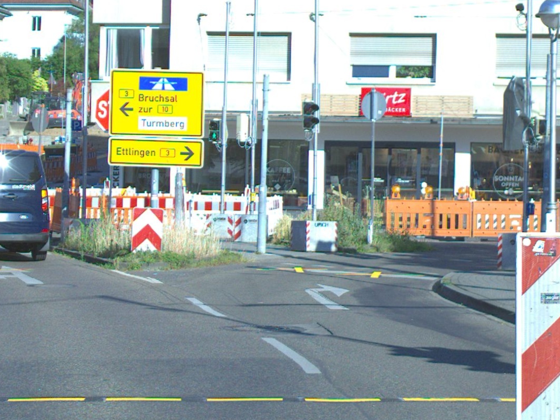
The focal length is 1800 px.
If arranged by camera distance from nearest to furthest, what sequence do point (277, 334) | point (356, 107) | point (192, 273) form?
point (277, 334) → point (192, 273) → point (356, 107)

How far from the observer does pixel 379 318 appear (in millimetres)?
19331

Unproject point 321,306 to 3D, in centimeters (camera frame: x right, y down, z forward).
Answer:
(49, 115, 2155)

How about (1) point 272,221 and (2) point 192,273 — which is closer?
(2) point 192,273

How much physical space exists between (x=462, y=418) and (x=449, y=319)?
8.37 m

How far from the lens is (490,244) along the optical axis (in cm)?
4065

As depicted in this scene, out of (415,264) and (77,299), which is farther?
(415,264)

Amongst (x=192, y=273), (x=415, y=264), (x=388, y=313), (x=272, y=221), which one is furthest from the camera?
(x=272, y=221)

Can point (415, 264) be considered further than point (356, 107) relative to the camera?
No

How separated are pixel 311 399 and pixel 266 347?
362 centimetres

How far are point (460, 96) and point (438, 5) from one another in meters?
3.08

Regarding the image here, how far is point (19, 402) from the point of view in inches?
473

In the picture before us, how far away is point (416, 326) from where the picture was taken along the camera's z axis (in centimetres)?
1864

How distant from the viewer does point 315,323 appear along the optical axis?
1909cm

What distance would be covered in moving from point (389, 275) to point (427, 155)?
1112 inches

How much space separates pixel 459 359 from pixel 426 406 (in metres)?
3.14

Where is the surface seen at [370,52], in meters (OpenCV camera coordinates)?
(2.64, -4.56, 52.43)

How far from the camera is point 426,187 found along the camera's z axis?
54107 millimetres

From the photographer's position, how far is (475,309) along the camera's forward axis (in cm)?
2181

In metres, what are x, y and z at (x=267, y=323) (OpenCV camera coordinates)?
(-0.13, 1.19, 19.15)

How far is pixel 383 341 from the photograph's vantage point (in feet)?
55.4

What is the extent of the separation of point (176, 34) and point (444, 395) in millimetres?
45177

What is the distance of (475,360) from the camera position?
15269mm
